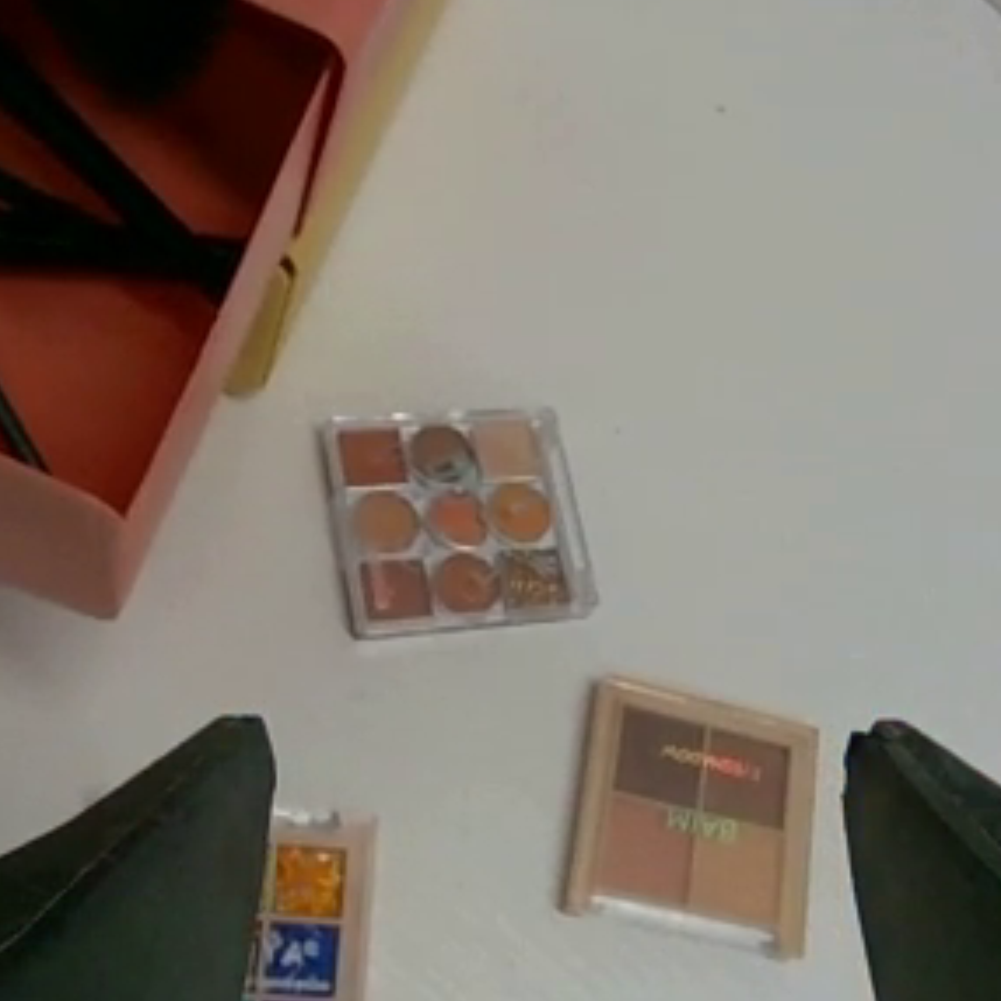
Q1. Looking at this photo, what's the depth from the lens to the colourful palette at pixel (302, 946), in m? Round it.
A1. The depth is 0.34 m.

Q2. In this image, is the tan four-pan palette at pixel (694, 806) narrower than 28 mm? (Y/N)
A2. N

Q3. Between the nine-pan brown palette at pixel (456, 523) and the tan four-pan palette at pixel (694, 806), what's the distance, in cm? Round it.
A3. About 11 cm, straight-line.

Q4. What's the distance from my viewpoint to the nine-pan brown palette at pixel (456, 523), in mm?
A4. About 401 mm.

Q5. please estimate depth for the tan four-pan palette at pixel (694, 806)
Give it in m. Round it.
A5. 0.39 m, roughly.

